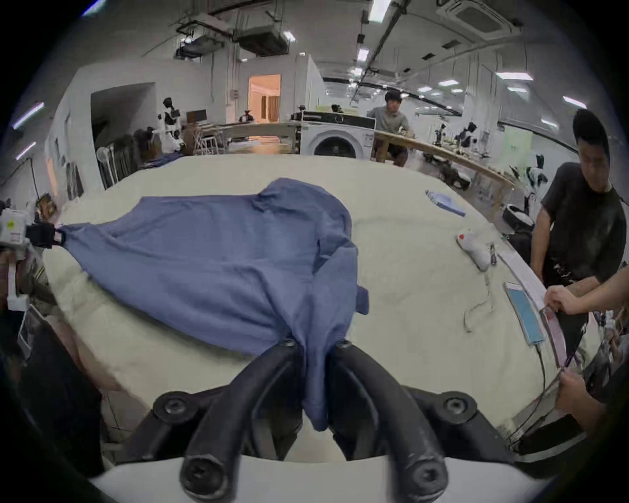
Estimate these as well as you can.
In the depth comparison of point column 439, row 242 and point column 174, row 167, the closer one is point column 439, row 242.
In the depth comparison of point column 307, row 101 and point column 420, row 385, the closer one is point column 420, row 385.
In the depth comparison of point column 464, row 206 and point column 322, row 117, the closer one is point column 464, row 206.
